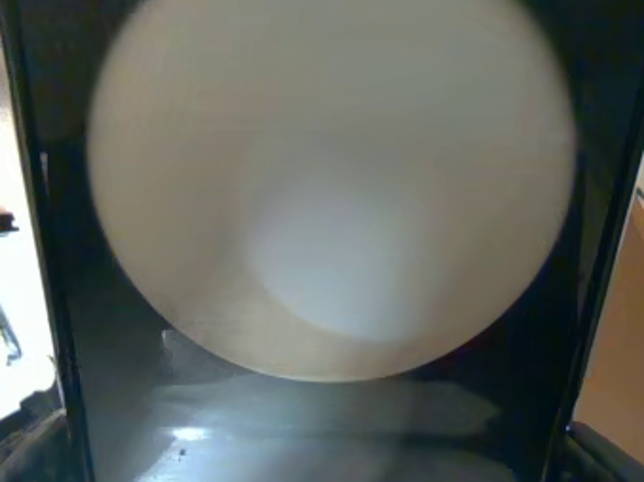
Operator: Estimate, in the real 3D scene, the distance from point (538,456) to point (415,431).
(1) 3.4 centimeters
(2) 1.9 centimeters
(3) 5.9 centimeters
Robot: (2) 1.9 centimeters
Operator: Tell me how much more distant point (415,431) is than point (491,23).
(1) 1.2 centimeters
(2) 0.6 centimeters
(3) 2.5 centimeters
(4) 0.3 centimeters
Robot: (3) 2.5 centimeters
Operator: I wonder if point (538,456) is further away from the camera than point (597,145).
(1) No
(2) Yes
Robot: (2) Yes
Operator: Tell me the distance from the viewpoint to point (363,352).
(1) 12.2 centimeters
(2) 8.3 centimeters
Robot: (2) 8.3 centimeters
Operator: Point (491,23) is how far from point (120,205)?
(1) 6.8 centimeters
(2) 4.7 centimeters
(3) 10.0 centimeters
Robot: (2) 4.7 centimeters
Operator: Point (120,205) is how far from the camera?
(1) 0.8 centimeters
(2) 1.7 centimeters
(3) 3.5 centimeters
(4) 7.4 centimeters
Robot: (4) 7.4 centimeters
Operator: How far is it from point (597,270) over to point (597,145)?
Robot: 1.7 centimeters
Operator: What distance separates point (597,270) from the camera?
(1) 5.1 centimeters
(2) 7.7 centimeters
Robot: (2) 7.7 centimeters
